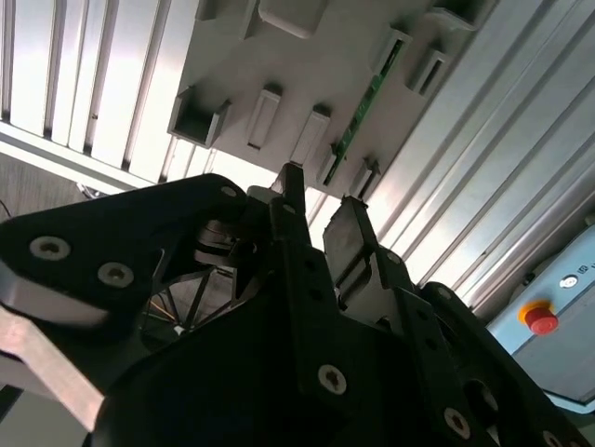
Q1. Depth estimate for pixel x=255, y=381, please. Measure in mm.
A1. It's roughly 67 millimetres from the lens.

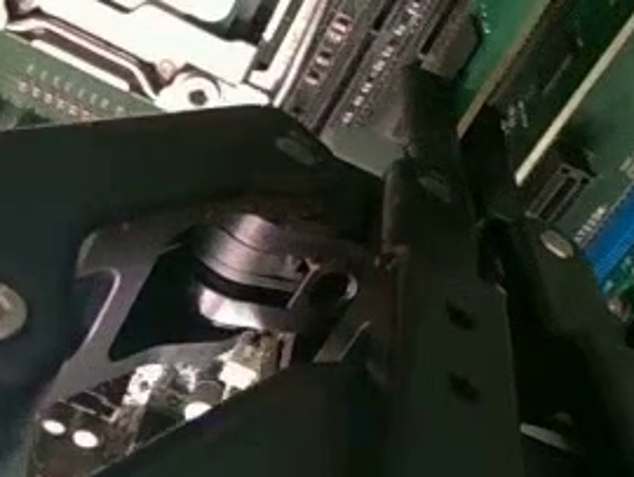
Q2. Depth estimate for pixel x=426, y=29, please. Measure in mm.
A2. It's roughly 174 millimetres from the lens.

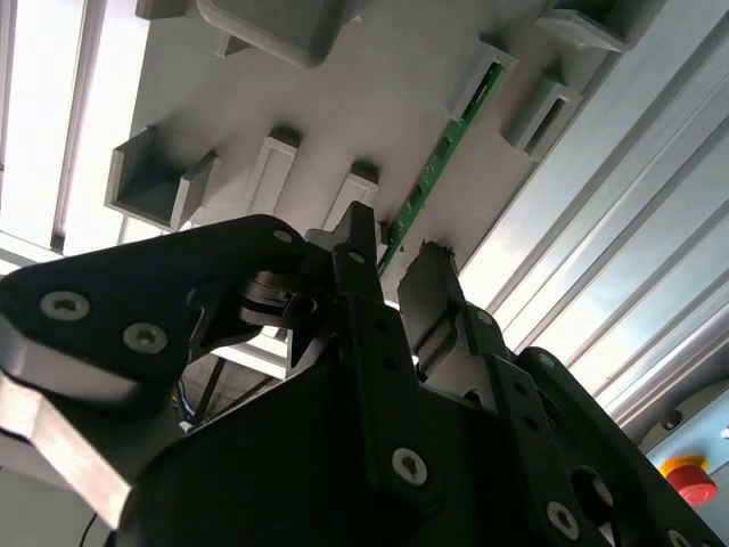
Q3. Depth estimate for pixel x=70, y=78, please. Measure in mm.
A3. It's roughly 237 millimetres from the lens.

